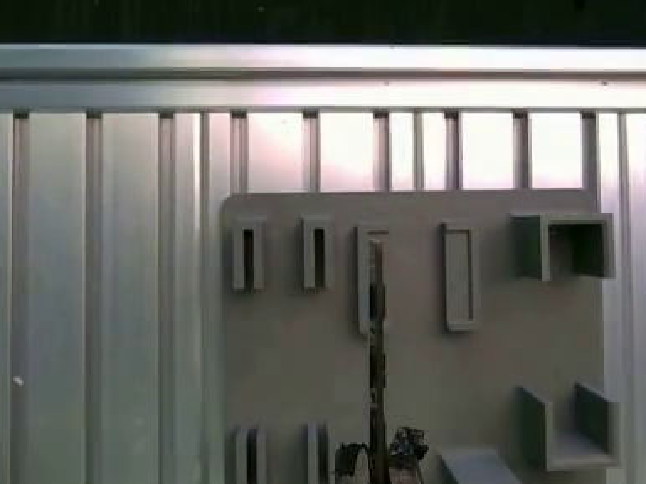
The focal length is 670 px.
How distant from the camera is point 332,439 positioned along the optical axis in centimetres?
35.3

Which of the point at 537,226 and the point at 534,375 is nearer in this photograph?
the point at 537,226

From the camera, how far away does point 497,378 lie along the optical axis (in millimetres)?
368

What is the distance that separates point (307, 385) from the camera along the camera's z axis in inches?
14.32

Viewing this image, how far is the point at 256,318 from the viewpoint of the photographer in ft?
1.189

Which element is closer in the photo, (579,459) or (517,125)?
(579,459)

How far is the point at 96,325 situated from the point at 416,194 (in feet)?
0.613

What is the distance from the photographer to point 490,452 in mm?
367

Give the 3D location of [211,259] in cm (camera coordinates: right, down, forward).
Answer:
(-6.1, 0.9, 36.6)

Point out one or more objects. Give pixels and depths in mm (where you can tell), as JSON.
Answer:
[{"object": "ram", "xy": [377, 347]}, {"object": "grey fixture plate", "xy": [487, 372], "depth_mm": 368}]

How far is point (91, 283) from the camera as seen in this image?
1.195 feet

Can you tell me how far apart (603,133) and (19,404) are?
0.355 m

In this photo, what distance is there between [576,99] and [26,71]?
30.7cm

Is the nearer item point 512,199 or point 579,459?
point 579,459

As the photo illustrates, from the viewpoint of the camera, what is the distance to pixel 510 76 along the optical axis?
0.371 metres

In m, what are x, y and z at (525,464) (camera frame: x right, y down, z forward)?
(0.111, 0.122, 0.371)

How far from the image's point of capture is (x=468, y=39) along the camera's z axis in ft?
3.799

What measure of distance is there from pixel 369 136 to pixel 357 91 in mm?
26
